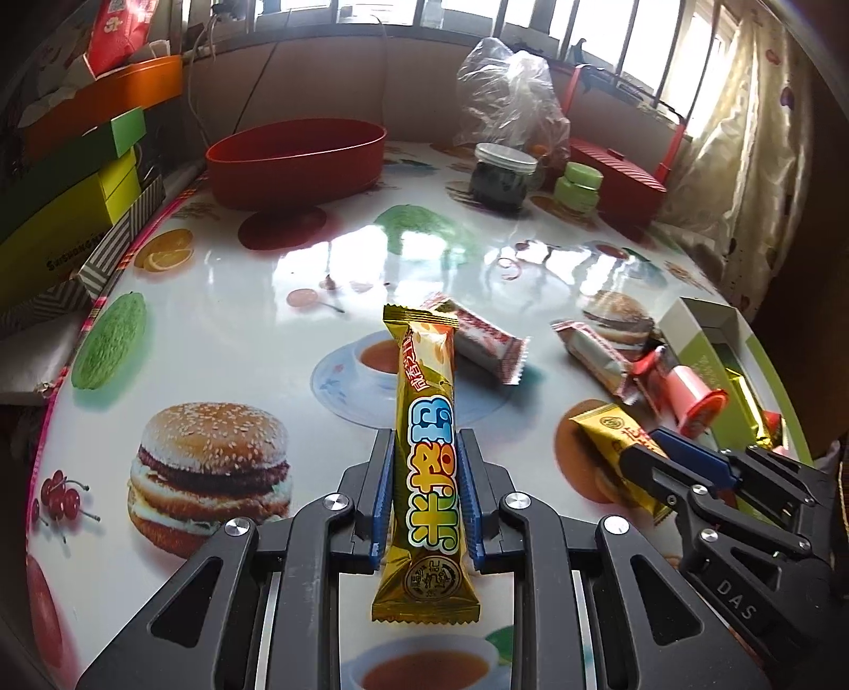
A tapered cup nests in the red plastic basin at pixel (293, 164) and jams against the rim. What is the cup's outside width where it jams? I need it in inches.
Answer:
Around 8 in
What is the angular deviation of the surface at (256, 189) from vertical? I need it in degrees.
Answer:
Around 1 degree
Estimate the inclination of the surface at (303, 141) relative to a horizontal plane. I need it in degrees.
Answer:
Around 76 degrees
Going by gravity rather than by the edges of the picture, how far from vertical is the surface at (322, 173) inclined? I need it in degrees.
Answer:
Around 2 degrees
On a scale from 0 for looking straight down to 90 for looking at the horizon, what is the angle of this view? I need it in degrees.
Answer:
Around 41 degrees
